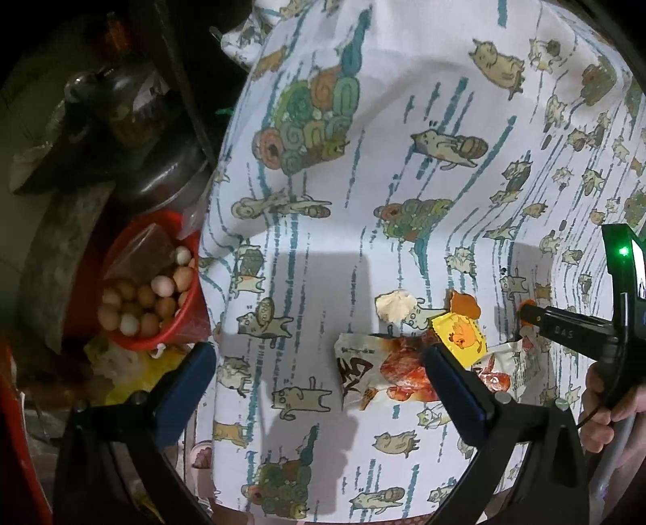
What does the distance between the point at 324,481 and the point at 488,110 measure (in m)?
0.307

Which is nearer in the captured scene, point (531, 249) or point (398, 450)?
point (398, 450)

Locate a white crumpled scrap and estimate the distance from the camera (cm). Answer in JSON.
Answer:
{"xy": [396, 305], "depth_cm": 22.7}

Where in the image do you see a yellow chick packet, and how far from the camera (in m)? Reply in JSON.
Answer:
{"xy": [460, 335], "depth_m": 0.207}

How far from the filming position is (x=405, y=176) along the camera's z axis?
6.33 inches

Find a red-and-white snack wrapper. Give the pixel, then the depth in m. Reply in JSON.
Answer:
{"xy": [376, 374], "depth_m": 0.190}

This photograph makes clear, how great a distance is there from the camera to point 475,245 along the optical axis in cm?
24.4

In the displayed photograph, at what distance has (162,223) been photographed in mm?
369

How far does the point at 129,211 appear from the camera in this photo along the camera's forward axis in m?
0.346

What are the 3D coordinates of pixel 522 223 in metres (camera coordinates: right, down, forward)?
(0.238, -0.057, 0.217)

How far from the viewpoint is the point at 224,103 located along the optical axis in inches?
12.70

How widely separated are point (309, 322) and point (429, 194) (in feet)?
0.495

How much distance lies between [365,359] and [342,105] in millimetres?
180

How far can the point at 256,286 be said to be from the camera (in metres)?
0.232

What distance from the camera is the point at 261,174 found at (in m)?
0.146

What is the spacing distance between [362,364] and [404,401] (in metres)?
0.061

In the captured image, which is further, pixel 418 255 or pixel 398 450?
pixel 418 255

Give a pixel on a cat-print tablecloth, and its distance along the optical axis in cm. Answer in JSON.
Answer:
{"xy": [363, 170], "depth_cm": 16.3}

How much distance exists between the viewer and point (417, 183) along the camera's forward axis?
0.165 metres

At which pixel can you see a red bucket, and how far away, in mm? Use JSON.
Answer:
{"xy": [170, 339], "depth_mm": 300}

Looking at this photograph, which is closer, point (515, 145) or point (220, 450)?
point (515, 145)

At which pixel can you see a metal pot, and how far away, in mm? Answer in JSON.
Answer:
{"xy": [170, 182], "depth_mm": 351}

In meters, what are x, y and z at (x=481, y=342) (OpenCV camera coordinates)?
(0.164, 0.071, 0.207)
